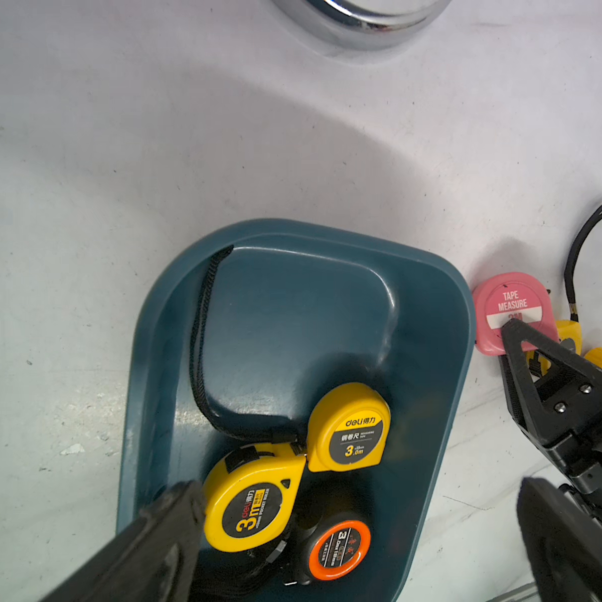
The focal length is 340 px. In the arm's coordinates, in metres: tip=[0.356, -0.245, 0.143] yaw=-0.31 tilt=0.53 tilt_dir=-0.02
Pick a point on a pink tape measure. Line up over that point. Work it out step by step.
Pink tape measure: pixel (509, 295)
Going straight down, the gripper lands at: (243, 334)
Gap right in the image: about 0.199 m
Gap up in the image: about -0.002 m
Image right, in the arm's axes = (cos(yaw), sin(yaw)) = (cos(-0.31), sin(-0.31)) = (0.952, -0.305)
Image up, in the arm's axes = (-sin(yaw), cos(yaw)) = (0.305, 0.952)
Move = gap right * image right + gap up * image up = 0.199 * (0.952, -0.305) + (-0.002) * (0.305, 0.952) = (0.189, -0.063) m
Goal = tip + move = (0.356, -0.245) + (0.189, -0.063) = (0.545, -0.308) m
Length of the move = sqrt(0.189^2 + (-0.063)^2) = 0.199 m
Lined up to begin with (within 0.02 m)? 0.199 >= 0.02, so no
